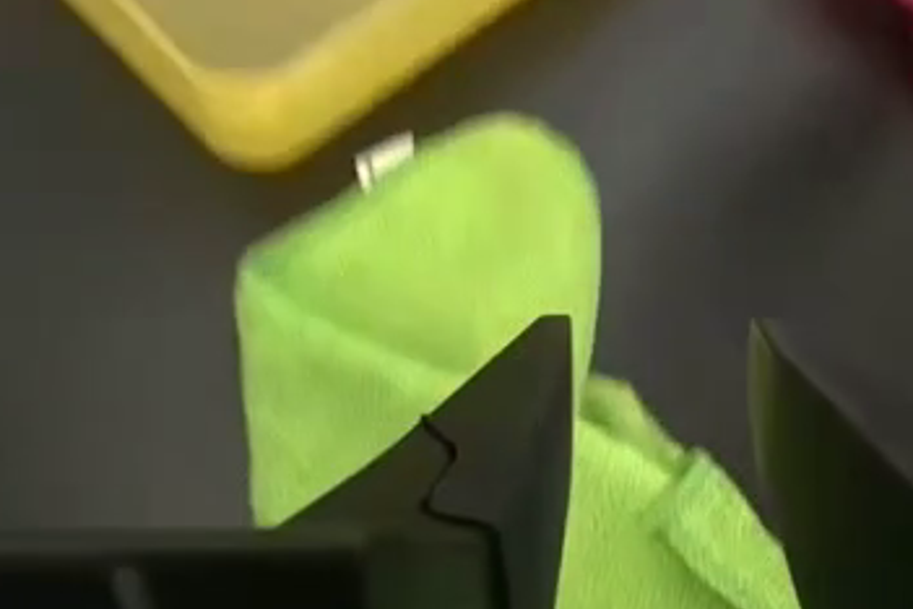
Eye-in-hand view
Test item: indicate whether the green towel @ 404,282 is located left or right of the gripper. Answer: left
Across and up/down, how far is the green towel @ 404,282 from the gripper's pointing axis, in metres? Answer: 0.066 left / 0.053 down
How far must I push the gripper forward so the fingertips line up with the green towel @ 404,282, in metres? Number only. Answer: 0.138
